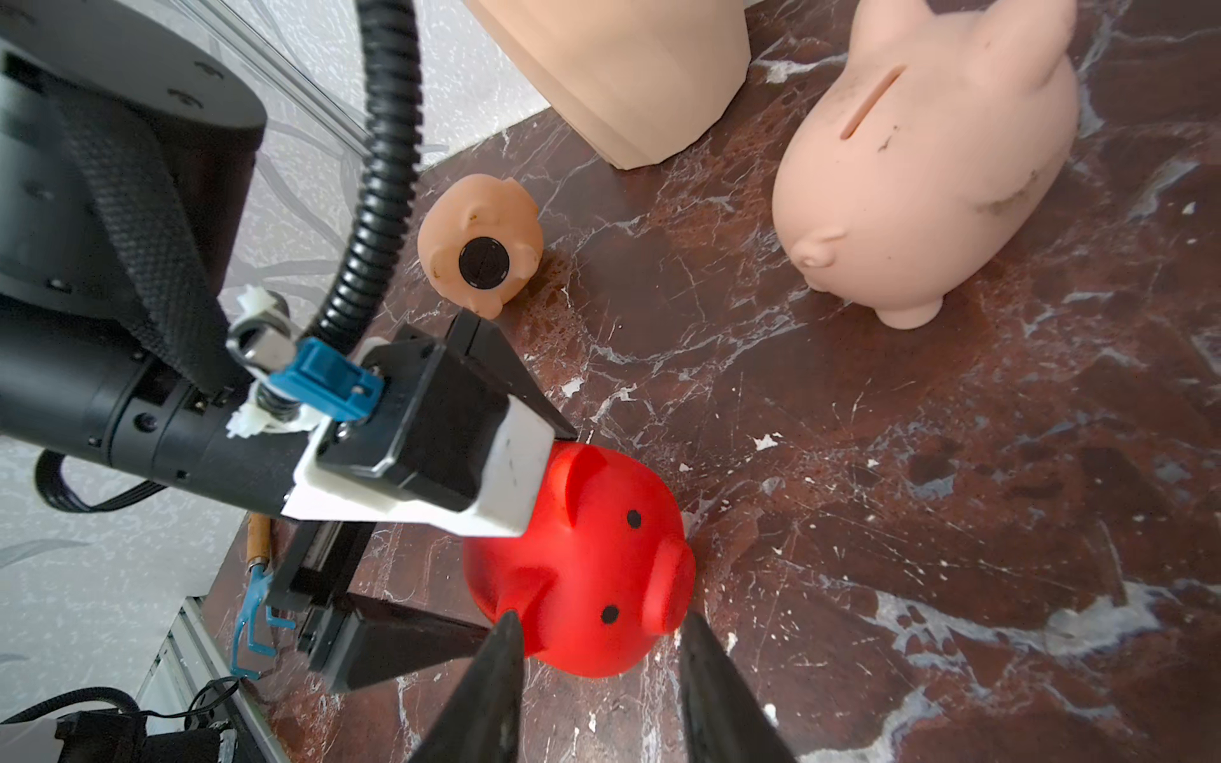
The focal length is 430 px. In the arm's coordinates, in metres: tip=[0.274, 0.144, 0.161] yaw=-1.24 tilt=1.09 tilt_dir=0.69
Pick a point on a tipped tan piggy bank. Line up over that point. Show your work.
Tipped tan piggy bank: at (477, 254)
Where the gripper would land: (778, 640)
Error right in the picture ≈ -0.186 m
Error up in the picture ≈ 0.278 m
Picture right, in the arm's axes = (cos(yaw), sin(yaw)) = (cos(-1.24), sin(-1.24)) = (0.325, -0.946)
Picture up, in the arm's axes = (-sin(yaw), cos(yaw)) = (0.946, 0.325)
Move = error right * picture right + error up * picture up = -0.186 * (0.325, -0.946) + 0.278 * (0.946, 0.325) = (0.203, 0.266) m
Target = tip + move = (0.274, 0.144) + (0.203, 0.266) = (0.477, 0.410) m
Distance to move = sqrt(0.203^2 + 0.266^2) = 0.335 m
Lined up to begin with (within 0.02 m)? 0.335 >= 0.02, so no
